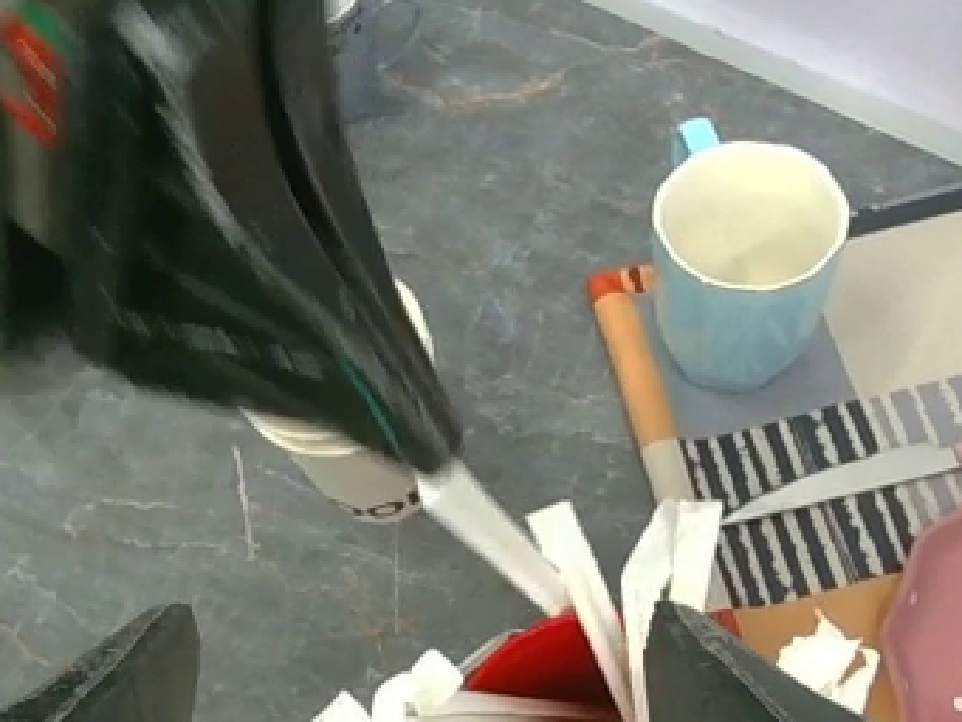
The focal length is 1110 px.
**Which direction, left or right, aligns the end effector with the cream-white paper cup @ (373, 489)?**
I'm going with left.

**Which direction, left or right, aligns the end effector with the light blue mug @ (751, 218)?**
I'm going with right.

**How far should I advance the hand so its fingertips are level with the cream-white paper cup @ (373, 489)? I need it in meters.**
Something like 0.255 meters.

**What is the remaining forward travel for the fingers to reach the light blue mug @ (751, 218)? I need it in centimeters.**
35.6 centimeters.

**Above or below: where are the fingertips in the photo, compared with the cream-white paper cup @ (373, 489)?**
In the photo, the fingertips are below the cream-white paper cup @ (373, 489).

